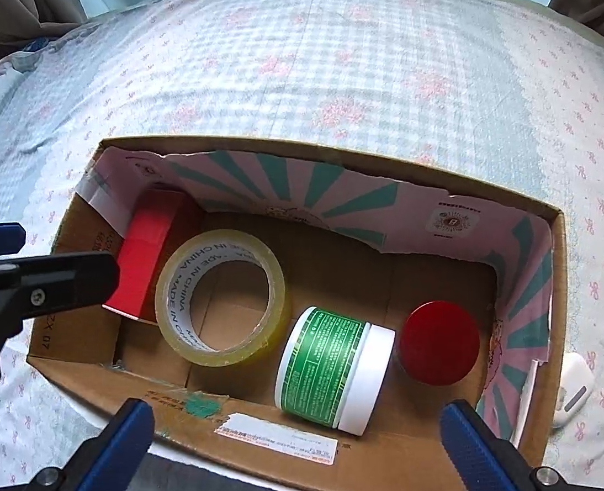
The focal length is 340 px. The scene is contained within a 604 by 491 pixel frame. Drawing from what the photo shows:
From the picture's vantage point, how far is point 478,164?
0.264 metres

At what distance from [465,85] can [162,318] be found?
1.170 ft

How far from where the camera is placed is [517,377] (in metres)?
0.149

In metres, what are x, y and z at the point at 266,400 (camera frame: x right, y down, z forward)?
(-0.025, 0.108, 0.220)

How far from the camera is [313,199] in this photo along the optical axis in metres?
0.219

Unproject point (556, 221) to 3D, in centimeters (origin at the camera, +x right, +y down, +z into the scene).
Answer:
(13.8, -2.0, 14.7)

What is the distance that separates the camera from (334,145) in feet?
0.951

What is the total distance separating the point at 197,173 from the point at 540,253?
8.65 inches

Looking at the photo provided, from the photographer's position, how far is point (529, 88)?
29.1 cm

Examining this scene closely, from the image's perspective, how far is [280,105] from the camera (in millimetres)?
318

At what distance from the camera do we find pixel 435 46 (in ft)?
1.071

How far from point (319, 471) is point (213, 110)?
334 mm

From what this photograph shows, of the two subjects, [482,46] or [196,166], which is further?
[482,46]

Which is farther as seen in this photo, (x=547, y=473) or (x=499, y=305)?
(x=499, y=305)

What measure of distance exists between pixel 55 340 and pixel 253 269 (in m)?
0.160

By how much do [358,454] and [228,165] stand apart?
0.187 metres

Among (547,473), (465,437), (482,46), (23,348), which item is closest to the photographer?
(547,473)

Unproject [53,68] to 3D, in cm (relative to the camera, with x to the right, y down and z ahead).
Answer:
(-50.9, -40.8, 50.1)

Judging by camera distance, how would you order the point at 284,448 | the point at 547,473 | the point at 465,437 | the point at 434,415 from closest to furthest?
1. the point at 547,473
2. the point at 465,437
3. the point at 284,448
4. the point at 434,415

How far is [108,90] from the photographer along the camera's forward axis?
39.7cm

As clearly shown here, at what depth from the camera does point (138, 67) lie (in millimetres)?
402

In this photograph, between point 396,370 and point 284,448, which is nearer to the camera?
point 284,448

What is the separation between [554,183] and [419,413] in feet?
0.782
